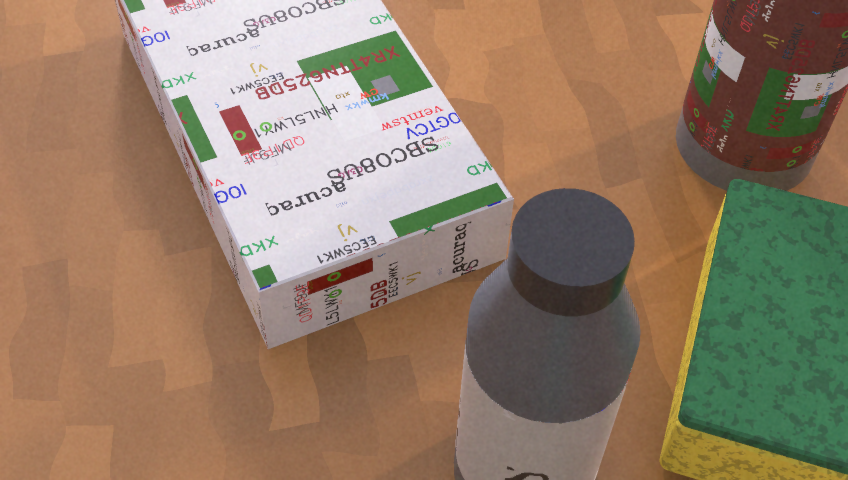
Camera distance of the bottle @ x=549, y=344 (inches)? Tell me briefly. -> The estimated depth of the bottle @ x=549, y=344 from the camera is 11.2 inches.
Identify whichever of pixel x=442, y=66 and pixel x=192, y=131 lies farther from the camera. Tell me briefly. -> Comparing how far pixel x=442, y=66 and pixel x=192, y=131 are from the camera, the farther is pixel x=442, y=66.
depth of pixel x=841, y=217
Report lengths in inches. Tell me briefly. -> From the lens, pixel x=841, y=217 is about 15.7 inches away.
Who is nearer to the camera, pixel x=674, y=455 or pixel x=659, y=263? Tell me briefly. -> Between pixel x=674, y=455 and pixel x=659, y=263, the one that comes first in depth is pixel x=674, y=455.
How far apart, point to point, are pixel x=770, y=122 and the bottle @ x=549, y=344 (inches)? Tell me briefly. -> The 3D distance between pixel x=770, y=122 and the bottle @ x=549, y=344 comes to 7.1 inches.
